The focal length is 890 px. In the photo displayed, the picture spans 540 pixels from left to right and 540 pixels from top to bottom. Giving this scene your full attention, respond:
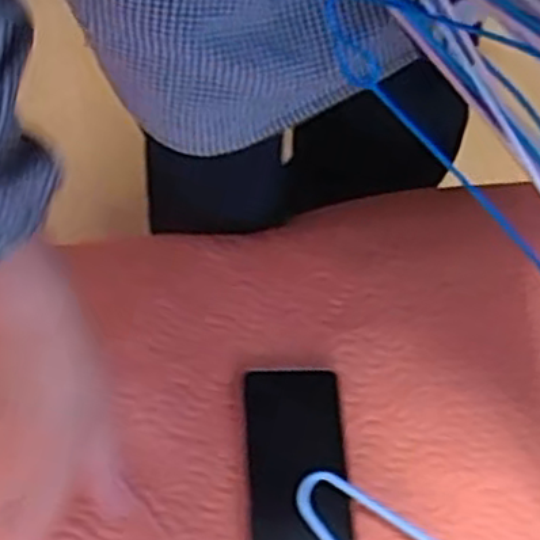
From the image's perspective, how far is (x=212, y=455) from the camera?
63.3cm

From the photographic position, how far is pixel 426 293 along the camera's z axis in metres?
0.73

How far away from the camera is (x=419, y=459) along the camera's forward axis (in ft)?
2.11

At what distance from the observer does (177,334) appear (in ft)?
2.22

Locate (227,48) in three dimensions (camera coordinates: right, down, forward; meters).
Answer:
(-0.029, -0.152, 0.613)

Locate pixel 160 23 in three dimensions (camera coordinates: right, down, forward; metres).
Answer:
(-0.072, -0.163, 0.593)

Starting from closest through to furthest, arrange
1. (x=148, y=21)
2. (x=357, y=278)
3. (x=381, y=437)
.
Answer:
(x=148, y=21), (x=381, y=437), (x=357, y=278)

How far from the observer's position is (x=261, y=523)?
0.60 meters

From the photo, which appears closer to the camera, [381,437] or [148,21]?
[148,21]

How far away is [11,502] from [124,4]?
1.052ft

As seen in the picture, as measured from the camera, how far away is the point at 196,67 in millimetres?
619

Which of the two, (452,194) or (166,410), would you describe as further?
(452,194)

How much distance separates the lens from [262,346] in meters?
0.68

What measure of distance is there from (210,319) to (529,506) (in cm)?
26.6

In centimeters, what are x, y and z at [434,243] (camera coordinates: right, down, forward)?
(14.2, -2.3, 77.5)

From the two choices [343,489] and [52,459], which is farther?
[343,489]

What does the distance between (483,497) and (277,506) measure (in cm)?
14.4

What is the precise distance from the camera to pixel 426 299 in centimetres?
72.6

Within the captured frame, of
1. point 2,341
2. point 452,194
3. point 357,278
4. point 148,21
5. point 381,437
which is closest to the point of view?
point 2,341

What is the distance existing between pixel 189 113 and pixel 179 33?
0.07 metres

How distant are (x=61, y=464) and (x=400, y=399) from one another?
30.1 centimetres

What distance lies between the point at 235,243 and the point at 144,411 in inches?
6.82

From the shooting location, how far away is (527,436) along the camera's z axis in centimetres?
64.8
